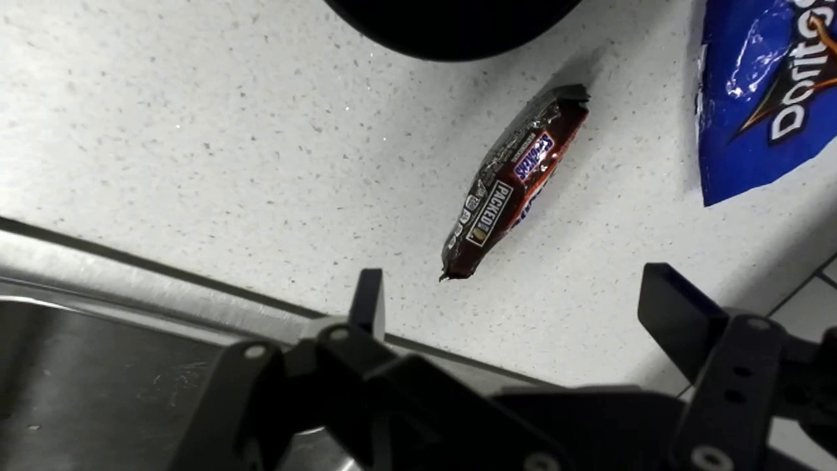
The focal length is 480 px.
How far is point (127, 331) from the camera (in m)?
0.281
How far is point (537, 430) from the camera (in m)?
0.078
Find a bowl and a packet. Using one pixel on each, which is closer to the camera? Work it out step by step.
Bowl: pixel (454, 27), depth ≈ 16.6 cm
Packet: pixel (516, 176), depth ≈ 24.0 cm
Comparison: 16.6 < 24.0
Closer to the camera: bowl
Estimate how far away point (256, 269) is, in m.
0.264
